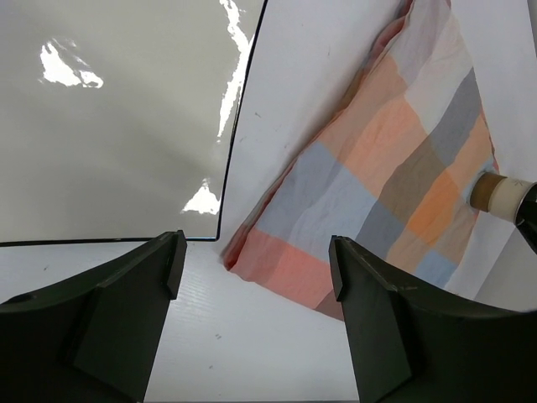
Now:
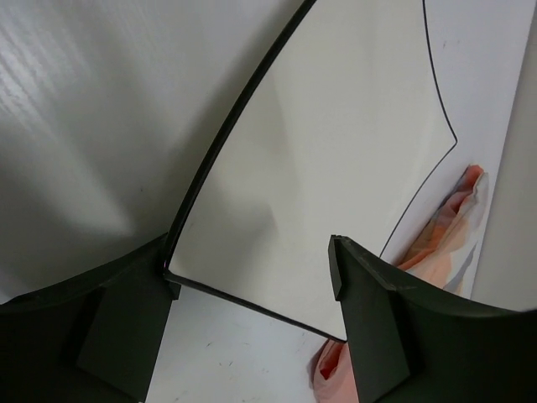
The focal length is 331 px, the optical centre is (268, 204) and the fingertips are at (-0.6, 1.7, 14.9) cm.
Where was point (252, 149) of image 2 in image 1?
out of view
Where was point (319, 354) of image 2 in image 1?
[226, 249]
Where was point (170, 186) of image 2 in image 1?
out of view
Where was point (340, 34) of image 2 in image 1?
out of view
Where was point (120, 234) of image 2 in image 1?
out of view
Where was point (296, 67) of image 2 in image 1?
out of view
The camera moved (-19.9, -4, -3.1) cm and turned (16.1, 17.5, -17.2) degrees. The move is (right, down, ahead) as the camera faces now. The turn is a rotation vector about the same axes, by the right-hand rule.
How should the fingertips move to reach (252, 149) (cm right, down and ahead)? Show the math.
Match in image 1: out of view, so can't triangulate
Depth: about 16.5 cm
Right of the camera = (x - centre x) * depth / focal length = (252 - 268) * 16.5 / 331 = -0.8 cm
Down from the camera = (y - centre y) * depth / focal length = (149 - 204) * 16.5 / 331 = -2.7 cm
From the fingertips = (right, down, depth) - fingertips = (-0.8, -2.7, 16.5) - (-0.6, 1.7, 14.9) = (-0.2, -4.4, 1.6) cm
Between the fingers? no
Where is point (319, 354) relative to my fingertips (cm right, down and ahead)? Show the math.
Match in image 1: (226, 249)
Lens distortion: small
With the camera's turn undone = (226, 249) rotated by (-16.1, -17.5, 17.2) degrees = (78, 325)
Shift in x = 78 - 319 = -241 px
Pixels from centre = 78 - 268 = -190 px
Depth = (focal length * move right - pixels from centre * move ahead) / shift = (331 * (-19.9) - (-190) * (-3.1)) / (-241) = (-6586.9 - 589) / (-241) = -7175.9 / (-241) = 29.8 cm
Right of the camera = (x - centre x) * depth / focal length = (319 - 268) * 29.8 / 331 = 4.6 cm
Down from the camera = (y - centre y) * depth / focal length = (354 - 204) * 29.8 / 331 = 13.5 cm
From the fingertips = (right, down, depth) - fingertips = (4.6, 13.5, 29.8) - (-0.6, 1.7, 14.9) = (5.2, 11.8, 14.9) cm
Between the fingers? no
